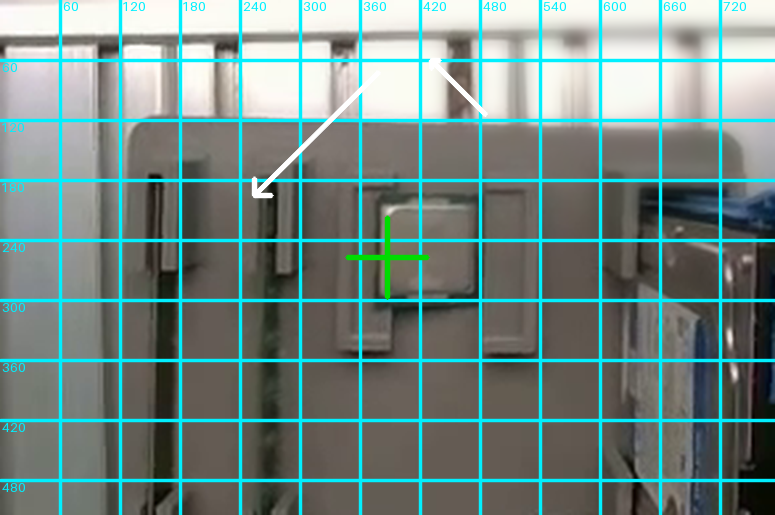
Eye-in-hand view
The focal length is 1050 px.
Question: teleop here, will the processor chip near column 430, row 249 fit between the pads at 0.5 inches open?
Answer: no

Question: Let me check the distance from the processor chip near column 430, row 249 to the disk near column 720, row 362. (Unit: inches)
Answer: 5.6

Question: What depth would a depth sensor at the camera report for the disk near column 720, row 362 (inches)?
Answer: 8.9

